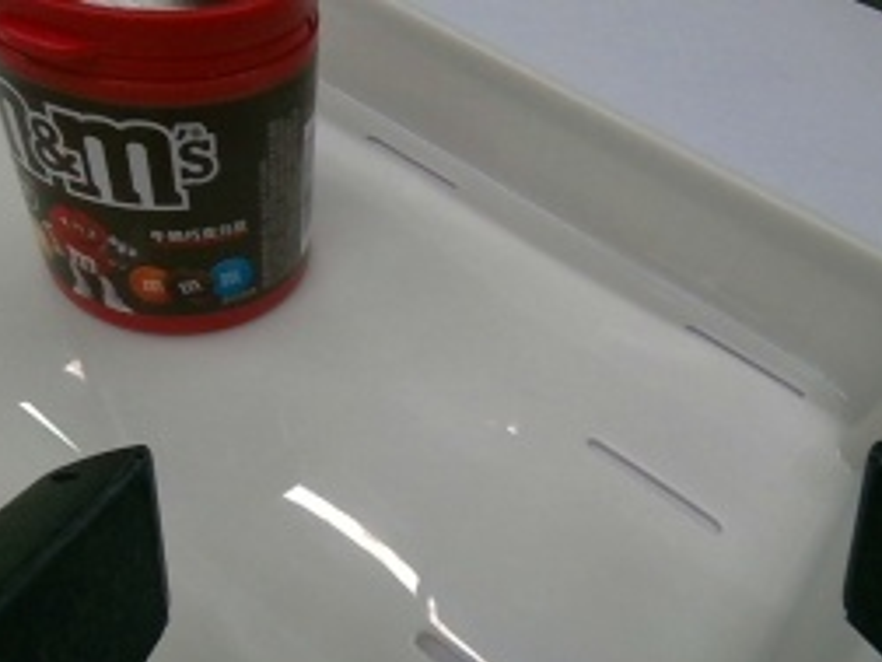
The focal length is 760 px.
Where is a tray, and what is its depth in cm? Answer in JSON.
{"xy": [512, 457], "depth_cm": 17.6}
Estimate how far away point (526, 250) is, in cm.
22.1
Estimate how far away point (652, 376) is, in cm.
19.8
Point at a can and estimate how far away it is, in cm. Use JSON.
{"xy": [152, 92], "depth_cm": 13.2}
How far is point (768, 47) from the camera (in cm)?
34.2
